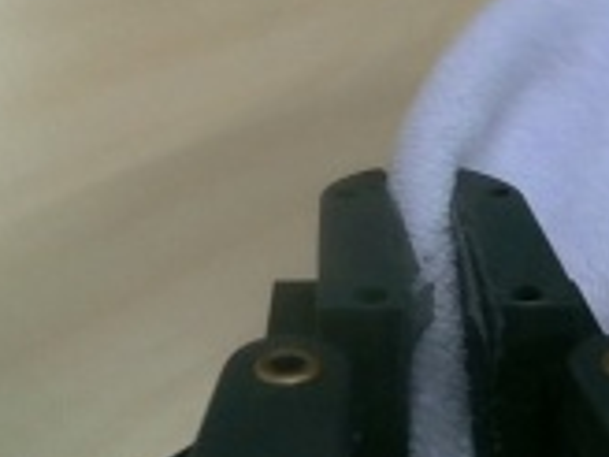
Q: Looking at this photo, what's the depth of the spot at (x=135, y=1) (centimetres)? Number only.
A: 31.5
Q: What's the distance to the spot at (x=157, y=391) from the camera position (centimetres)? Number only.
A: 20.8
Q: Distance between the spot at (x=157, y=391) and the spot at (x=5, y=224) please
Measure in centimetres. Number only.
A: 6.9
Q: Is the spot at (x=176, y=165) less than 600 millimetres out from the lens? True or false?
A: true
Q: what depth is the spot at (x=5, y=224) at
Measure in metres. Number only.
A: 0.233
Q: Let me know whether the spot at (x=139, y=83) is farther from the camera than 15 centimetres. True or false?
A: true
